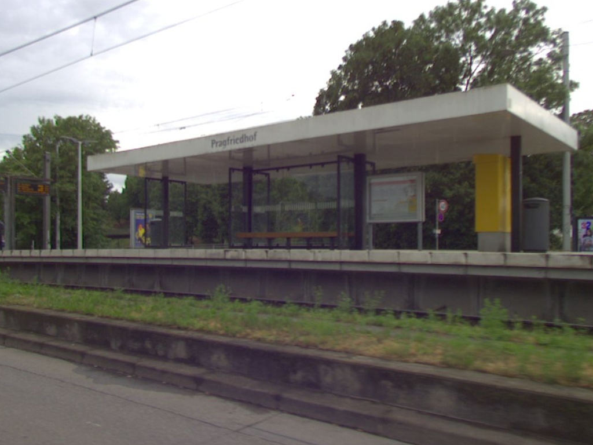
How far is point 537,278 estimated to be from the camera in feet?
31.9

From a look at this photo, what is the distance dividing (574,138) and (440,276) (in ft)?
17.4

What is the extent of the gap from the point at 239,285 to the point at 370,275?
3432 mm

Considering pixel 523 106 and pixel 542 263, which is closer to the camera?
pixel 542 263

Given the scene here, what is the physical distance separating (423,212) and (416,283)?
272 centimetres

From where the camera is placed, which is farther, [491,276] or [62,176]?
[62,176]

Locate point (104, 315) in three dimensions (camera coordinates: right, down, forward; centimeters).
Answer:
(-260, 123, 762)

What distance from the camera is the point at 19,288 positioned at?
33.2 feet

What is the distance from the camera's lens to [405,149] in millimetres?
13752

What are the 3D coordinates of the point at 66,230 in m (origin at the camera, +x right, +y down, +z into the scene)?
(-22.03, 0.70, 53.74)

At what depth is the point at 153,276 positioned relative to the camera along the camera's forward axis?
15.2 meters

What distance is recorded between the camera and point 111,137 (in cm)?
5701

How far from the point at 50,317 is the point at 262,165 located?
29.4 feet

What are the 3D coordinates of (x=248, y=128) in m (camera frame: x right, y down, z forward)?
(-1.09, -2.04, 12.93)

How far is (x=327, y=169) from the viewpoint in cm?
1694

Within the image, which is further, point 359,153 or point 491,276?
point 359,153

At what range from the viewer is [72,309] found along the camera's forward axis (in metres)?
8.10

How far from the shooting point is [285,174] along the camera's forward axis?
17921mm

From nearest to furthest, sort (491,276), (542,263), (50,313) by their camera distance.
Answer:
1. (50,313)
2. (542,263)
3. (491,276)

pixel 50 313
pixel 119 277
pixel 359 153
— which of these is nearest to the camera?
pixel 50 313

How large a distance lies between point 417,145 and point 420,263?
366 centimetres

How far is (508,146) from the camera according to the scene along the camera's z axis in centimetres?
1350

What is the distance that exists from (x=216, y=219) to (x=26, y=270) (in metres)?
51.8
